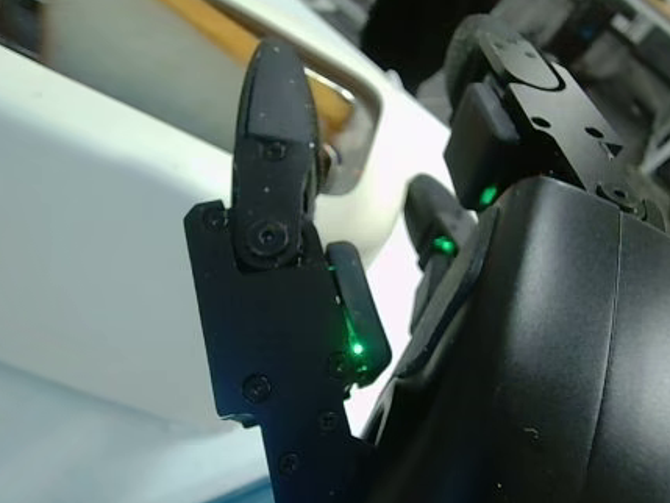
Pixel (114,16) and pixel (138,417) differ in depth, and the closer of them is pixel (114,16).
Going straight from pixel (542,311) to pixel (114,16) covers 18.3cm.
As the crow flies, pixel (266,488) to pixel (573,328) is 22.3cm.
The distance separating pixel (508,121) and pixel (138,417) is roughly 23.0cm.
